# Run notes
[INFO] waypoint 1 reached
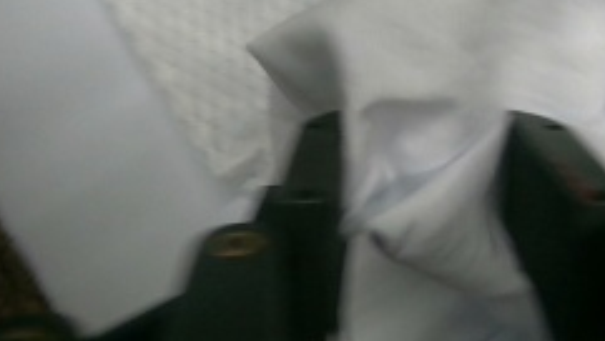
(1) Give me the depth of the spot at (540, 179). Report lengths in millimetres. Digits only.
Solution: 81
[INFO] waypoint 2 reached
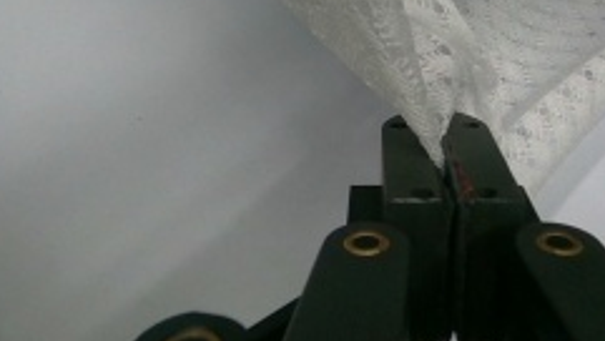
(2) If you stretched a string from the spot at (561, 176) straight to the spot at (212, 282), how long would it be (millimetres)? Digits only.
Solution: 91
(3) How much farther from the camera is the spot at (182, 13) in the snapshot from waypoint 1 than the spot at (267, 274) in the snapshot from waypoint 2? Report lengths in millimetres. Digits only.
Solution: 76
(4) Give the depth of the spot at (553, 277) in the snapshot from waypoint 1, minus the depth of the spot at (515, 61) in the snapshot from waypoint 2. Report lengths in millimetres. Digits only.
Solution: -54
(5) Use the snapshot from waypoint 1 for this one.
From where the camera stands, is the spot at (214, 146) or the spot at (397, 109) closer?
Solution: spot at (397, 109)
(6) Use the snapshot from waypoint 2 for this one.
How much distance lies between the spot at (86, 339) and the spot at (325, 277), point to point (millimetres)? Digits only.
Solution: 86
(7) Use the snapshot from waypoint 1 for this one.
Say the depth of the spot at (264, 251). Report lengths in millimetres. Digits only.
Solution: 70
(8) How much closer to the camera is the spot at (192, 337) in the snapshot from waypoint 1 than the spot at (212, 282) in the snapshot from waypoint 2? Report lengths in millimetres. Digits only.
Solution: 75
